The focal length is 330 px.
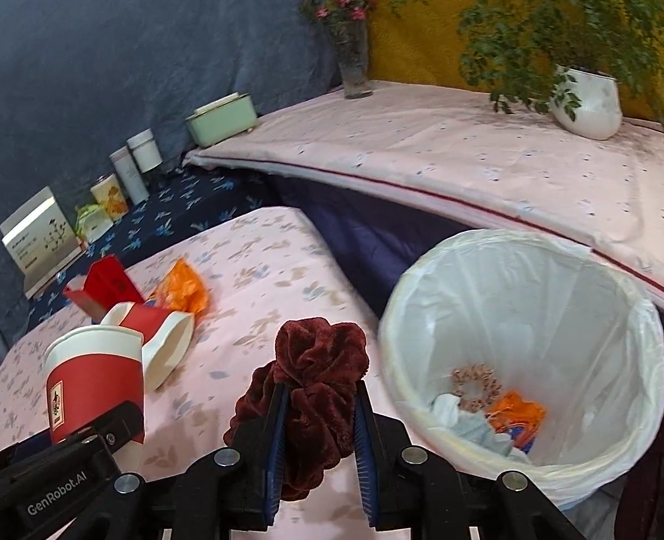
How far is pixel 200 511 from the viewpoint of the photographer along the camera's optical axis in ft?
0.165

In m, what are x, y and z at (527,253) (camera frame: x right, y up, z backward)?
(0.206, 0.024, -0.309)

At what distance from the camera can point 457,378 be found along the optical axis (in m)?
0.402

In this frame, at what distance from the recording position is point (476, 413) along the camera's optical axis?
38.9 centimetres

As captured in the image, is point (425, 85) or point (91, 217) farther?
point (425, 85)

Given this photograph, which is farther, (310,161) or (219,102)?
(219,102)

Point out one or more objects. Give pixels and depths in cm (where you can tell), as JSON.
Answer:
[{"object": "dark red velvet scrunchie", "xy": [312, 380], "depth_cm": 11.1}, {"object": "white-lined bin", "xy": [641, 327]}]

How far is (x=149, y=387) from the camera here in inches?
9.96

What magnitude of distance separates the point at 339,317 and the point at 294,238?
0.163 metres

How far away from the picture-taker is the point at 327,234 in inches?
33.86

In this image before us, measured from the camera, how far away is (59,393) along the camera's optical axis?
0.417 ft

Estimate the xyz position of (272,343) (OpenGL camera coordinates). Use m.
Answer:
(-0.052, -0.064, -0.286)

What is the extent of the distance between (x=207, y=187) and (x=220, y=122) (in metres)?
0.213

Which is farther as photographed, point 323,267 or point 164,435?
point 323,267

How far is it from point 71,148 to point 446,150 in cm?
98.8

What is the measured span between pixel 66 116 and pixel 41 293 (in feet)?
1.689

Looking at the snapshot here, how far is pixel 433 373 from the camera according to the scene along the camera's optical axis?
0.360 metres

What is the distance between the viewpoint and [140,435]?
0.142 m
